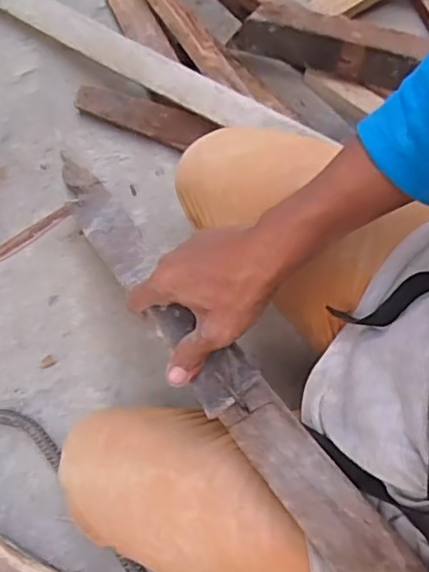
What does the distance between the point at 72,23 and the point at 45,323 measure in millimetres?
488

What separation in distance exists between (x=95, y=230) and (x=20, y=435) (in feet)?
0.902

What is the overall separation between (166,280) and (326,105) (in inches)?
23.92

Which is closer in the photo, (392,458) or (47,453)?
(392,458)

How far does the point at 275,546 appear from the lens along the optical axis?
1.416 feet

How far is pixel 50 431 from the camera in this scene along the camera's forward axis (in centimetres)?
70.4

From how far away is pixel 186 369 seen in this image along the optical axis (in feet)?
1.529

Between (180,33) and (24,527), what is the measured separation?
0.759m

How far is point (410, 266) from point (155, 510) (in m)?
0.302

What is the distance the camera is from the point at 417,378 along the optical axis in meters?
0.410

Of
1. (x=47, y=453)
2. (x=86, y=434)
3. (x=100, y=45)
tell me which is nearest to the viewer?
(x=86, y=434)

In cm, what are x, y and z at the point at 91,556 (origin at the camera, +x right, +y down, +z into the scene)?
(-14.4, 31.8, 63.5)

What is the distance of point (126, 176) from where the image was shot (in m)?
0.920

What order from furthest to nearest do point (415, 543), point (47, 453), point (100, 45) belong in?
point (100, 45), point (47, 453), point (415, 543)

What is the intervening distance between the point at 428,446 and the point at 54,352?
524 mm

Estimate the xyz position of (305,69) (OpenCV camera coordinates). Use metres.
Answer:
(0.134, -0.323, 0.960)

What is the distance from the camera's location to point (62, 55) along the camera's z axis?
997 millimetres

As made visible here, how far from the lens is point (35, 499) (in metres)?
0.667

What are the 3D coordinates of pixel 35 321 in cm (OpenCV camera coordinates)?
(-24.8, 5.3, 78.8)

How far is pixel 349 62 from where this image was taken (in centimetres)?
88.7

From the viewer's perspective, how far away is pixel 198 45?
931 mm

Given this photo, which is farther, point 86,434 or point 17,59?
point 17,59
